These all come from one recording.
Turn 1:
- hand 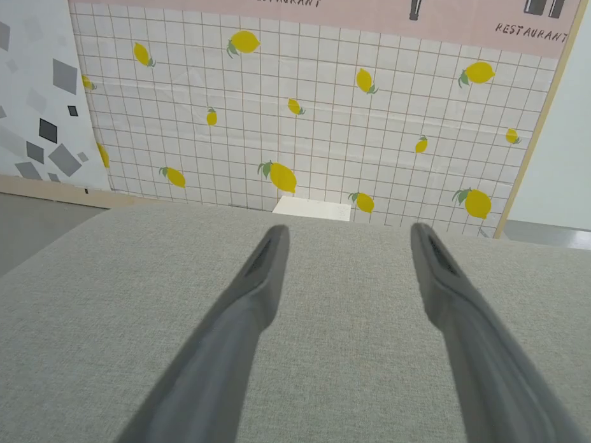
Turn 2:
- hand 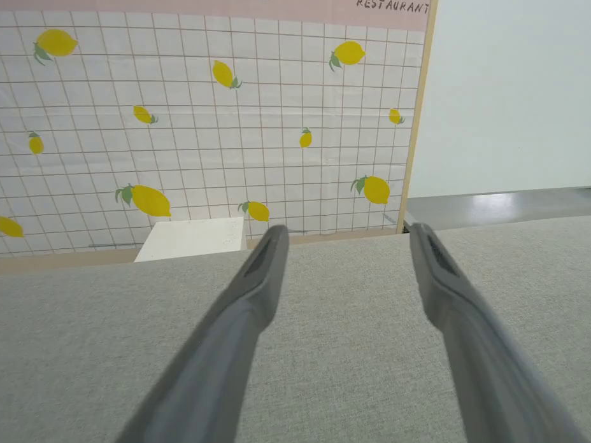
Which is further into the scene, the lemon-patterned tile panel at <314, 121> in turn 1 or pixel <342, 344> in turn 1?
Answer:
The lemon-patterned tile panel at <314, 121> in turn 1.
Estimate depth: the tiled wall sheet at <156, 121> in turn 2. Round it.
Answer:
72 cm.
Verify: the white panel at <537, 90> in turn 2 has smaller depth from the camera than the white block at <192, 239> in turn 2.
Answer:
No.
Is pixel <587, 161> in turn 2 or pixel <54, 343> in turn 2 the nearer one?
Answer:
Pixel <54, 343> in turn 2.
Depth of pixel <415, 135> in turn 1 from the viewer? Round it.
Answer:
79 cm.
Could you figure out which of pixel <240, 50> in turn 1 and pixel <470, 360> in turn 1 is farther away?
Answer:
Pixel <240, 50> in turn 1.
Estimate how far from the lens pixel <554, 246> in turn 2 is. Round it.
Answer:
34 cm.
